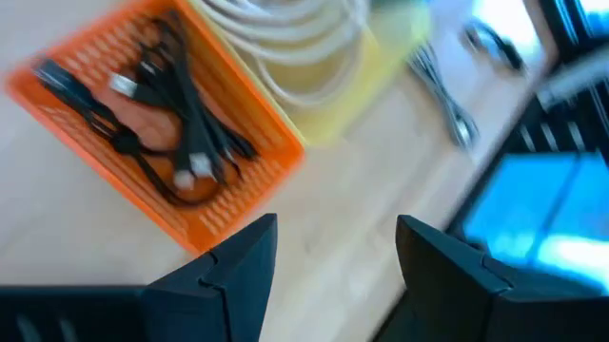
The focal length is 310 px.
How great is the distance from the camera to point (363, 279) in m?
0.351

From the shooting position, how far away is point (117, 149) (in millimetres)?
211

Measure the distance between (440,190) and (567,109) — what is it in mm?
354

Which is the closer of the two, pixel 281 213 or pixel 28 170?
pixel 28 170

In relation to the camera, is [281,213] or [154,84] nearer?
[154,84]

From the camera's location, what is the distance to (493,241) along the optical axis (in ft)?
1.510

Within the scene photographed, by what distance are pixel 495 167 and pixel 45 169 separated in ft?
1.724

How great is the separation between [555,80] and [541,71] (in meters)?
0.025

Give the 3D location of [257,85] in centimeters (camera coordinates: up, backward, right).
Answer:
(6.5, -22.5, -3.7)

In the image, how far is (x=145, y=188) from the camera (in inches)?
8.86

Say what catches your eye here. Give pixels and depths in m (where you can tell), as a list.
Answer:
- black USB cables (193,122)
- orange slotted plastic basket (194,204): 0.240 m

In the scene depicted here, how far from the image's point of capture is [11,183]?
0.209 metres

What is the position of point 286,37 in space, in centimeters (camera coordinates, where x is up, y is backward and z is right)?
(12.8, -28.7, -1.9)

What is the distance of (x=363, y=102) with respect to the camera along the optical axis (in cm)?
32.7

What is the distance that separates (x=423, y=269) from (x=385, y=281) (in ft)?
1.003

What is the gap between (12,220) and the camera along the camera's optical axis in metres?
0.210

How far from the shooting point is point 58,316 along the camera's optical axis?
0.036 m

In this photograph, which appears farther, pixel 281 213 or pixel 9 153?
pixel 281 213
